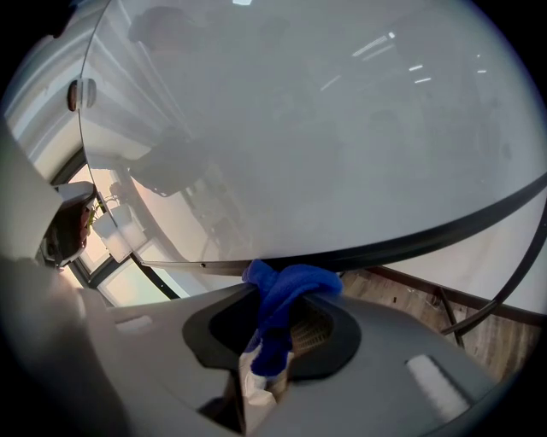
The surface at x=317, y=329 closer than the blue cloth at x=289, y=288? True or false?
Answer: true
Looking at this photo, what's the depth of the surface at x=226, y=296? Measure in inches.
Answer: 2.8 inches
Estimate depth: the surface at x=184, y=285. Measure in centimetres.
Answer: 61.4 centimetres
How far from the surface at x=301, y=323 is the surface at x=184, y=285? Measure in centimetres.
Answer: 81.7 centimetres
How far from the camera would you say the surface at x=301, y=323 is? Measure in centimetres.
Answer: 8.0 centimetres
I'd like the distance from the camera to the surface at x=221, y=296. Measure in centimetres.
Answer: 7.2 centimetres
